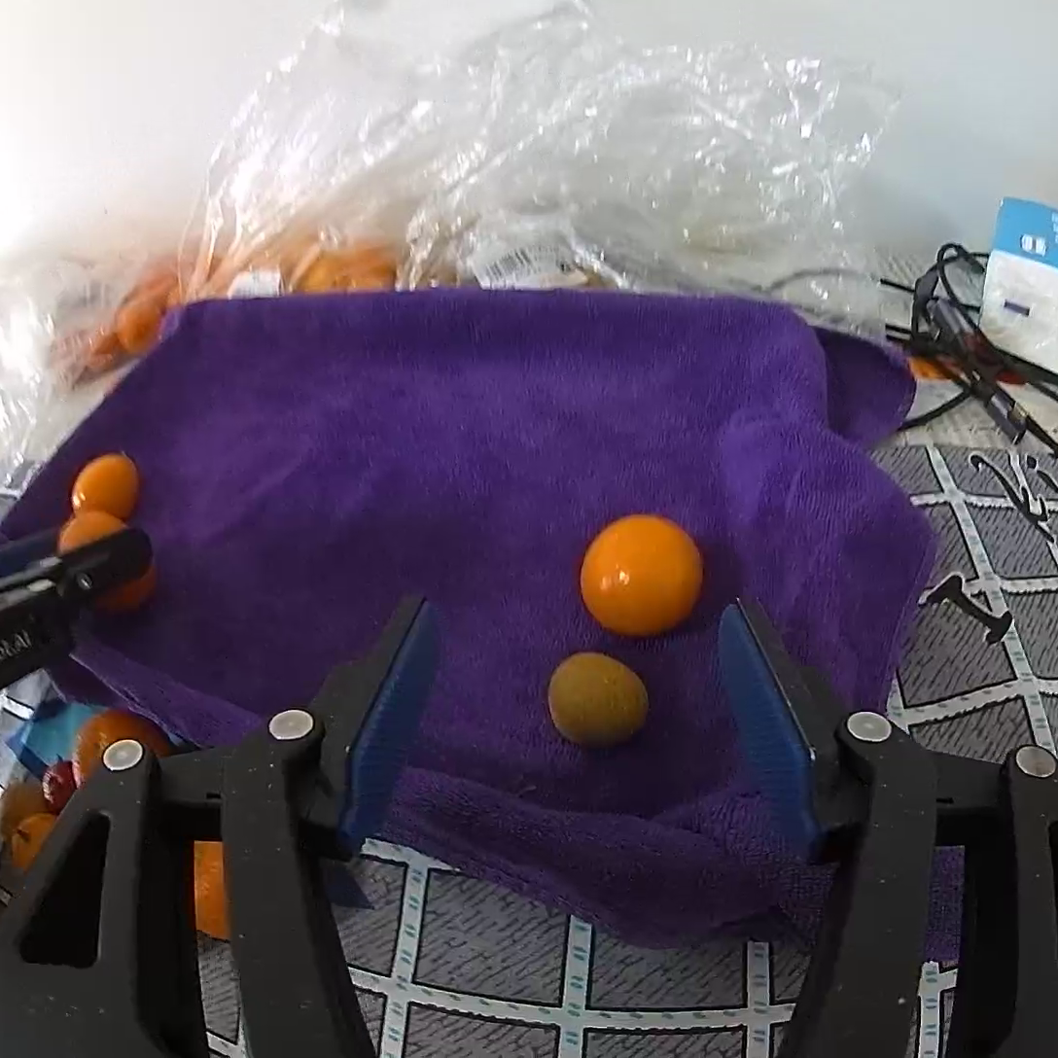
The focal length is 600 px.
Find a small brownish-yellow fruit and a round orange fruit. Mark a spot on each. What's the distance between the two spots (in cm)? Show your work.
Small brownish-yellow fruit: pixel (598, 698), depth ≈ 13.6 cm
Round orange fruit: pixel (642, 586), depth ≈ 15.4 cm
Offset in the image plane ≈ 2.7 cm
Depth offset = 15.4 - 13.6 = 1.8 cm
Straight-line distance = sqrt(offset in the image plane^2 + depth offset^2) = sqrt(2.7^2 + 1.8^2) = 3.2 cm
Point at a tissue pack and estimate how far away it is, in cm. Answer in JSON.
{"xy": [1055, 290], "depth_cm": 22.4}
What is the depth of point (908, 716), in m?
0.136
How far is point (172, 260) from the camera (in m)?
0.362
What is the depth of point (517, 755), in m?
0.144
